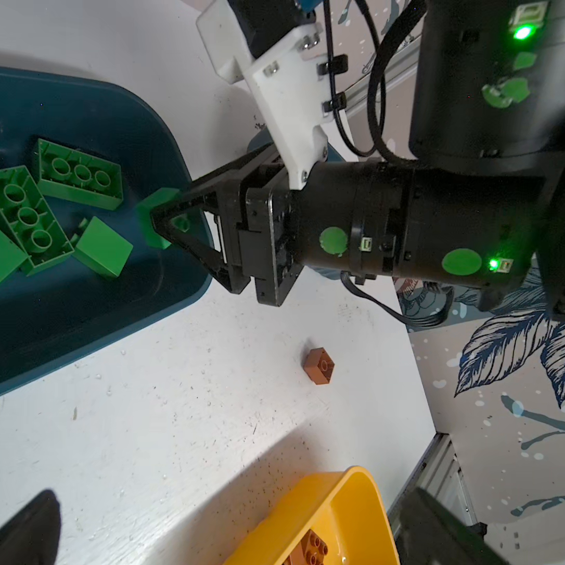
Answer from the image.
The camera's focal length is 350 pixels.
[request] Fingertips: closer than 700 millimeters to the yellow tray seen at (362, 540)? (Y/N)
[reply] Y.
